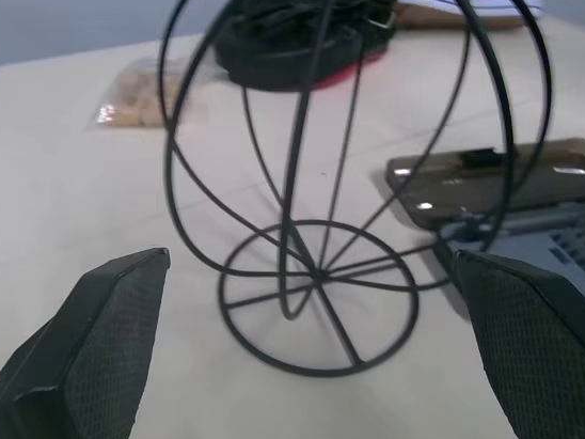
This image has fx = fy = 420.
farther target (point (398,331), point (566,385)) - point (398,331)
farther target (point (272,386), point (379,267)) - point (379,267)
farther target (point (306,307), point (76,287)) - point (306,307)
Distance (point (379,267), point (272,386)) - 10.9 cm
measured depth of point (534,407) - 7.3 cm
